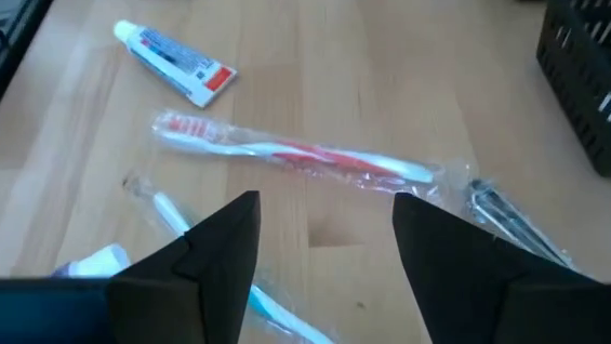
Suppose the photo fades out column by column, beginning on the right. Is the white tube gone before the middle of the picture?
no

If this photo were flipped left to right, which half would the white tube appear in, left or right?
right

